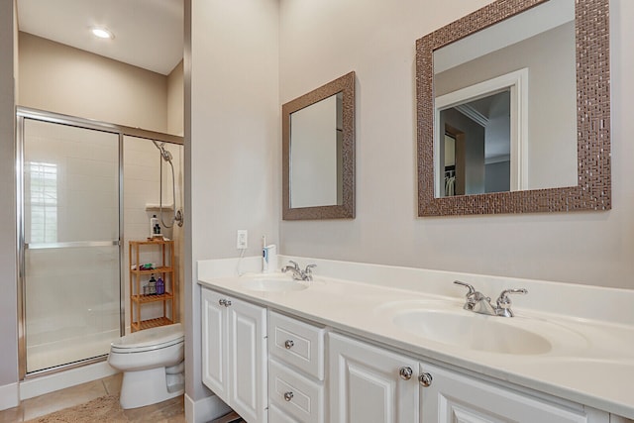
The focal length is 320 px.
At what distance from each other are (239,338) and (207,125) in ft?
3.81

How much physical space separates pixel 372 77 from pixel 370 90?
0.20 ft

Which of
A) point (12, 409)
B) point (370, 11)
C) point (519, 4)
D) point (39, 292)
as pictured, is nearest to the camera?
point (519, 4)

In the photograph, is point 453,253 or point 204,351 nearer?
point 453,253

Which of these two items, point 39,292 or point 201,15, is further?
point 39,292

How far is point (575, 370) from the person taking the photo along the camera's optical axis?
63cm

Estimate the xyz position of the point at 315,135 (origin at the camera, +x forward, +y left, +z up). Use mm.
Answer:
(1896, 9, 452)

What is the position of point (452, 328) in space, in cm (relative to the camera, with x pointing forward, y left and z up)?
(108, -46, -39)

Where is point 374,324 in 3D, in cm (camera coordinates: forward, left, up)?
(93, -17, -33)

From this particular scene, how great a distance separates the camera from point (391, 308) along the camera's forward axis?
1.13 metres

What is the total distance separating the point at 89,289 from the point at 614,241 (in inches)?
133

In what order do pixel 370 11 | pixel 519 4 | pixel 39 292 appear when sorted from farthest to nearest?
pixel 39 292, pixel 370 11, pixel 519 4

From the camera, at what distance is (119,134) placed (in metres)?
2.64

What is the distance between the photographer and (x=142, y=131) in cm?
272

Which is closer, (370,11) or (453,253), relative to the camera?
(453,253)

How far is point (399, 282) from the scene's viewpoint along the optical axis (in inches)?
55.7

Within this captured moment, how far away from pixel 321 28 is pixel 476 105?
1.08 metres

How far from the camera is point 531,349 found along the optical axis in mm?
891

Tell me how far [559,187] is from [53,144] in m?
3.20

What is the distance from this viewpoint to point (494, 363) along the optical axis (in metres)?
0.66

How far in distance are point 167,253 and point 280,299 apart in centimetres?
235

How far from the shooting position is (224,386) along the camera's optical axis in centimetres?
156

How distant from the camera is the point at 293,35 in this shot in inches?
80.7
